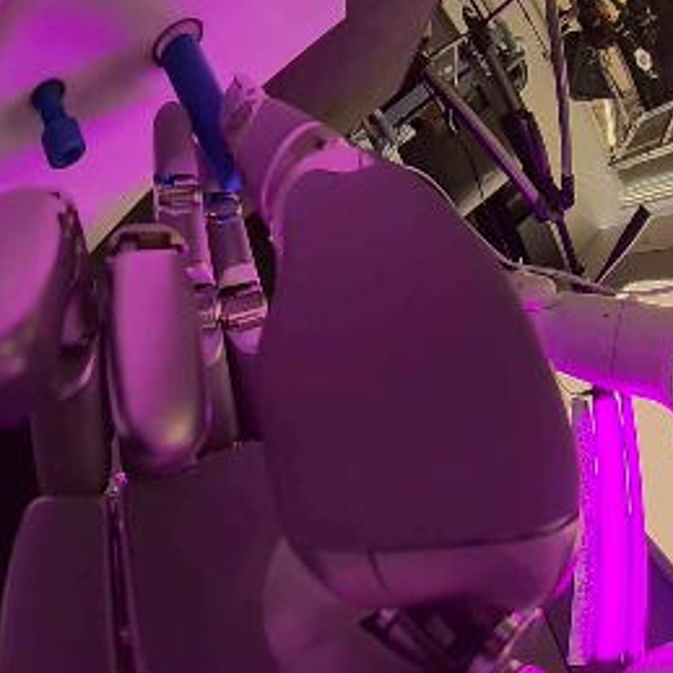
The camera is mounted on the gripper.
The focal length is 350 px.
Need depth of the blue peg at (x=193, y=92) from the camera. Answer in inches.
approximately 4.1 in
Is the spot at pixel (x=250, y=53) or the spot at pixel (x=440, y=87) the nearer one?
the spot at pixel (x=250, y=53)
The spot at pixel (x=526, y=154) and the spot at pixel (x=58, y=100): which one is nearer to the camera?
the spot at pixel (x=58, y=100)
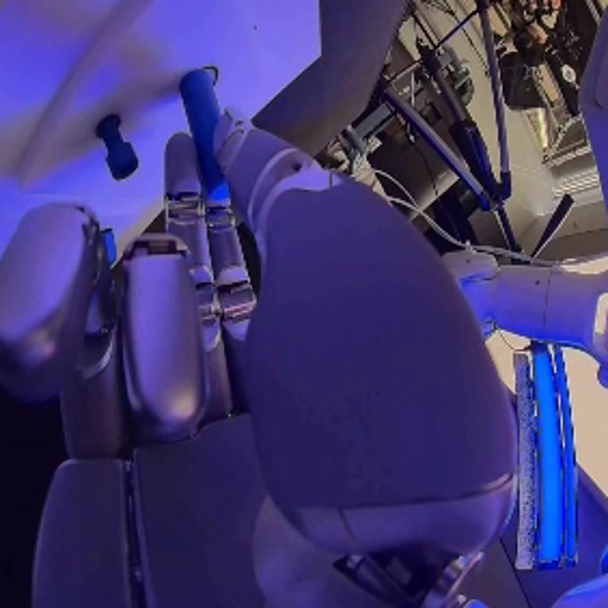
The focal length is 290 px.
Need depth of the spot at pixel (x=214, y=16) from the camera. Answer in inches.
approximately 3.7 in
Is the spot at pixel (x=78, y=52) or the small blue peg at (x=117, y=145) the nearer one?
the spot at pixel (x=78, y=52)
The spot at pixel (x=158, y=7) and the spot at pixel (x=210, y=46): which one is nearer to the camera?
the spot at pixel (x=158, y=7)
